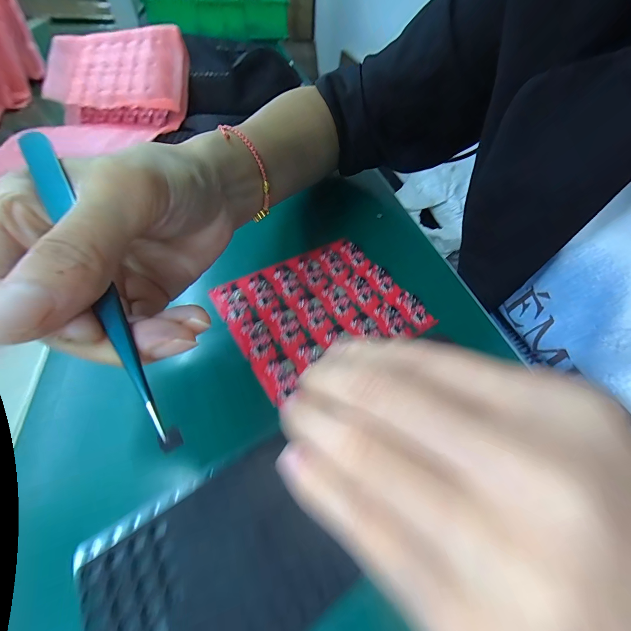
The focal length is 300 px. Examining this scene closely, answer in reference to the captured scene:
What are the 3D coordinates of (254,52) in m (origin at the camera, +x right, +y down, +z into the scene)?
(-0.090, -0.386, 0.438)

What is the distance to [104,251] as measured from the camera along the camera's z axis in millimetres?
96

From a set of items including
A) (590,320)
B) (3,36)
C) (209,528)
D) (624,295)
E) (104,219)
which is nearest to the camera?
(104,219)

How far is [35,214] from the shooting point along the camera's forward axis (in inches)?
4.23

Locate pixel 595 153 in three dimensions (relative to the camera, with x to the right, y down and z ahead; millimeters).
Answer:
(138, -80, 148)

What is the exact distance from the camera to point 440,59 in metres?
0.207

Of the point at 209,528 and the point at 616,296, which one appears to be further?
the point at 616,296

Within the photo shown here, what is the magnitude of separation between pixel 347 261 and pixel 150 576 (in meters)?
0.226

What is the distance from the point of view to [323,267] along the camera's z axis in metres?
0.249

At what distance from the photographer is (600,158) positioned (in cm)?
14.8

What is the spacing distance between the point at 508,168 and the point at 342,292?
0.127m

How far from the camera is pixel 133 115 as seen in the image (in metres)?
0.406

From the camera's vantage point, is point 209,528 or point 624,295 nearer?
point 209,528

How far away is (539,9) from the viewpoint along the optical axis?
0.150 meters

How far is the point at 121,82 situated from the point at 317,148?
12.64 inches

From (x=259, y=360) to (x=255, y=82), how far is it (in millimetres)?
451

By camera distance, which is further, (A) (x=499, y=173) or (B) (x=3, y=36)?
(B) (x=3, y=36)

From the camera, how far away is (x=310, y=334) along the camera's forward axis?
0.207 m

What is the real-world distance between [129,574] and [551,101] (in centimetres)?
29.5

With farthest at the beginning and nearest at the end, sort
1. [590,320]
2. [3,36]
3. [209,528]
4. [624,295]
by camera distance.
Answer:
1. [3,36]
2. [590,320]
3. [624,295]
4. [209,528]

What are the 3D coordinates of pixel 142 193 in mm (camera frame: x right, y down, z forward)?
(-60, -42, 104)

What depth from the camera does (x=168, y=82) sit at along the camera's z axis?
1.329 feet
